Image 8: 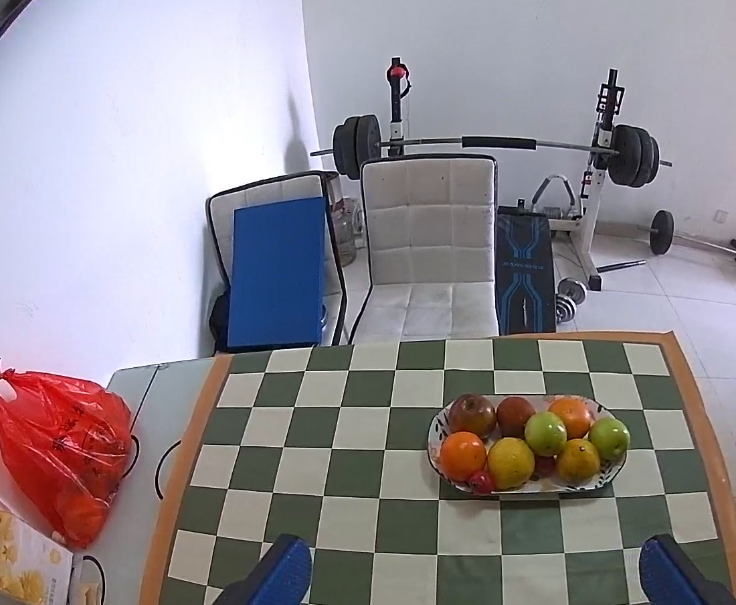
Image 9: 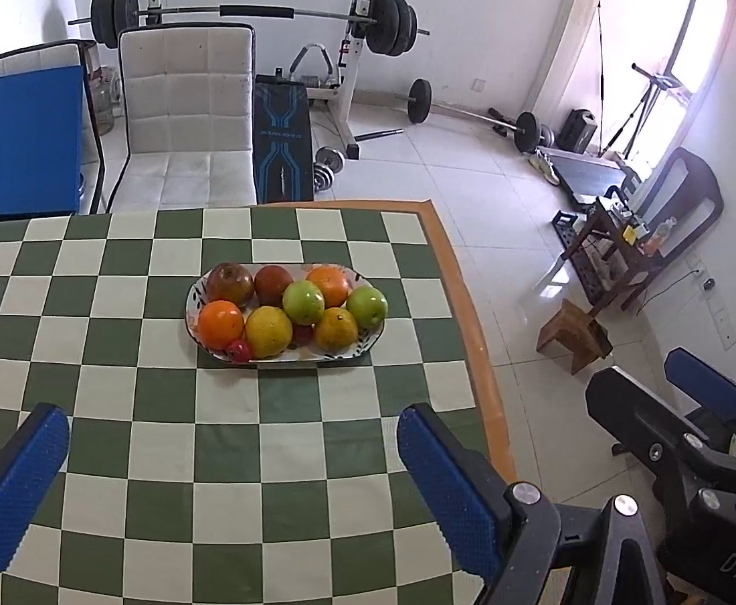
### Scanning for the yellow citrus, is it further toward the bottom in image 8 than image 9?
yes

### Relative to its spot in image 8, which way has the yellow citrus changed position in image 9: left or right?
left

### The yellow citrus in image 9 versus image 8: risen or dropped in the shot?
risen

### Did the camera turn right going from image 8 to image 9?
yes

